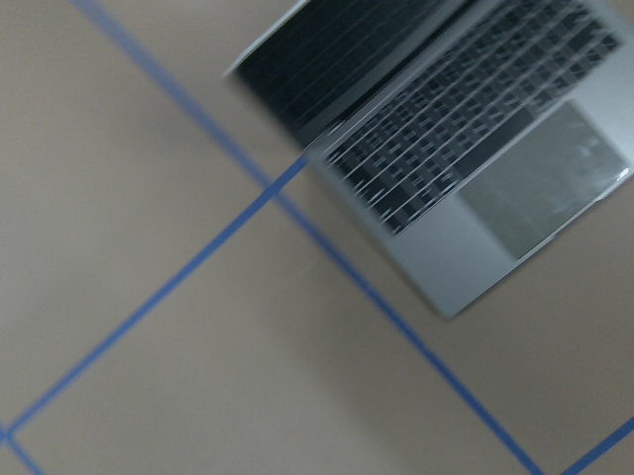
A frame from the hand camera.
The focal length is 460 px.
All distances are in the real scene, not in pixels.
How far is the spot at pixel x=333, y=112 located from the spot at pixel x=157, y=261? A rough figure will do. 230mm
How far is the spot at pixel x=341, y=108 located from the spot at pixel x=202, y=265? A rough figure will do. 206mm
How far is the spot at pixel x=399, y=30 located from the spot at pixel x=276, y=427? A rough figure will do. 405mm
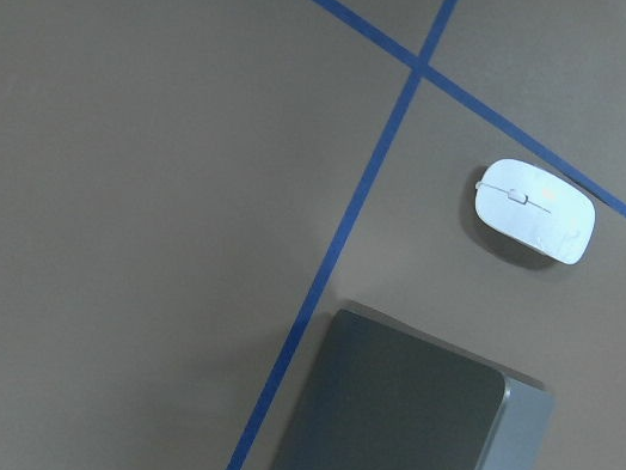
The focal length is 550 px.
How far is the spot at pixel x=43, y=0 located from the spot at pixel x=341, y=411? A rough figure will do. 295mm
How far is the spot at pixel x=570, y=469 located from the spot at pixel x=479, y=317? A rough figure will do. 176mm
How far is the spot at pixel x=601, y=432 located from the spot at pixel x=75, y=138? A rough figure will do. 494mm
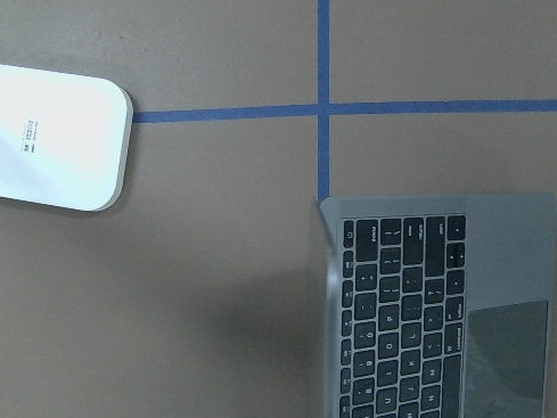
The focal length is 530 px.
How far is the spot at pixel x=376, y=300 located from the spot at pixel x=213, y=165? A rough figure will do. 196mm
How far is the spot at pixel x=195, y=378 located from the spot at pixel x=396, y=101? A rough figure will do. 303mm
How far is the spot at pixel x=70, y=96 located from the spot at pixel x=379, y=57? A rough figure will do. 276mm
